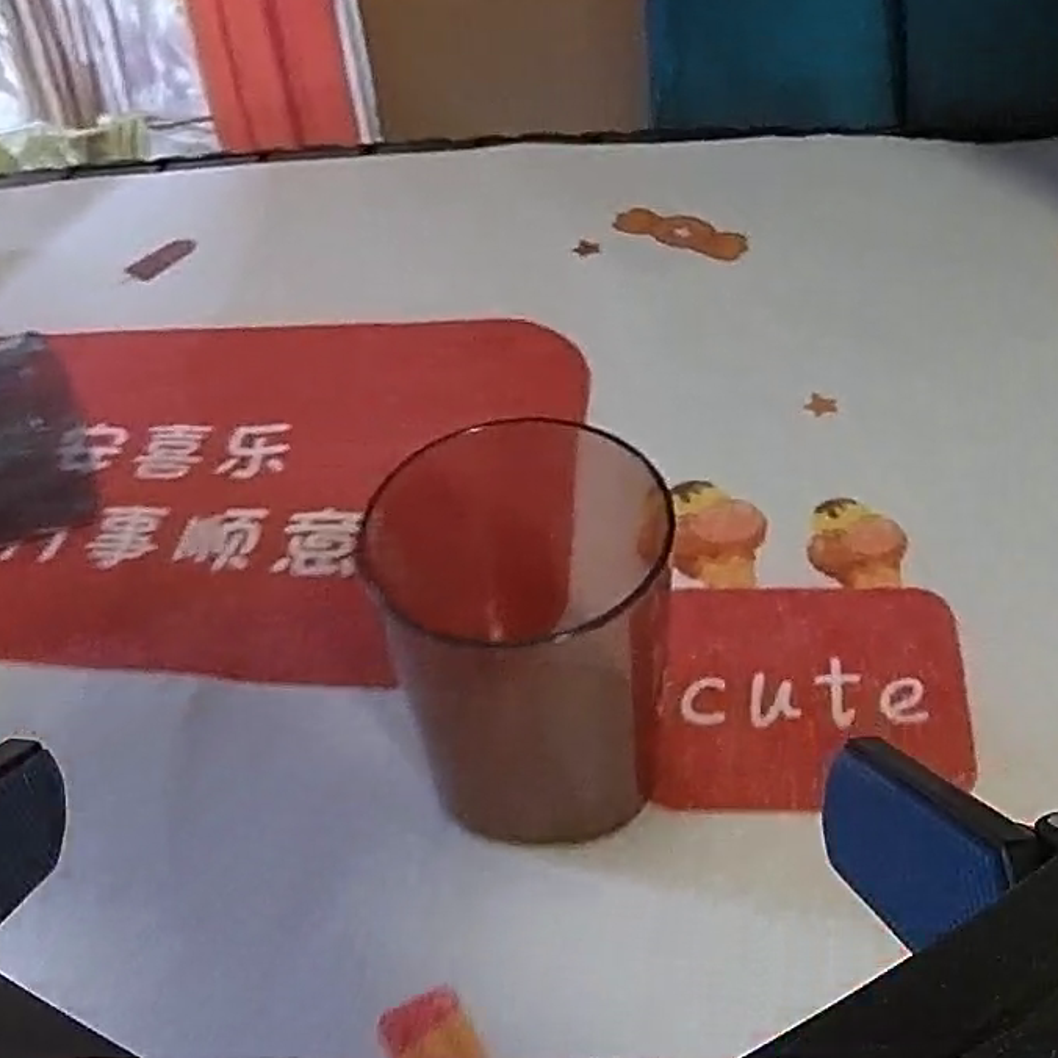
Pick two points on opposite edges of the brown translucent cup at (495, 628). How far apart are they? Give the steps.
Real span: about 5.9 cm
Edge pixels: (385, 622), (664, 638)
Apparent span = sqrt((664 - 385)^2 + (638 - 622)^2) = 279 px
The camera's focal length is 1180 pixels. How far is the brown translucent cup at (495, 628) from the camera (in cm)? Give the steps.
Depth = focal length * real span / apparent span = 1180 * 5.9 / 279 = 25.0 cm
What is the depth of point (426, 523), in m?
0.269
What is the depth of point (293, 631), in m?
0.357
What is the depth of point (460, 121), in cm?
75.1
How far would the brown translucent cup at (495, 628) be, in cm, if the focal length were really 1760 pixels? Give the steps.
Depth = focal length * real span / apparent span = 1760 * 5.9 / 279 = 37.2 cm
